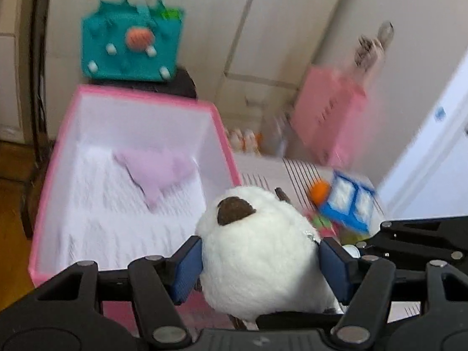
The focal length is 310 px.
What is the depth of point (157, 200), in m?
0.414
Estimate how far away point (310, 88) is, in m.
1.103
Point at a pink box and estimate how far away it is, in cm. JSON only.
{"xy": [45, 205], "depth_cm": 23.6}
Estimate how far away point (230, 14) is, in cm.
102.8
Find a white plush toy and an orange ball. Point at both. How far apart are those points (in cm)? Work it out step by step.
White plush toy: at (262, 254), depth ≈ 13.9 cm
Orange ball: at (318, 189), depth ≈ 54.3 cm
Offset in the image plane ≈ 10.5 cm
Depth offset = 54.3 - 13.9 = 40.4 cm
Distance = √(offset in the image plane² + depth offset²) = √(10.5² + 40.4²) = 41.7 cm
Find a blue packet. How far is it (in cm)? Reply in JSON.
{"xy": [349, 203], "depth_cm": 49.3}
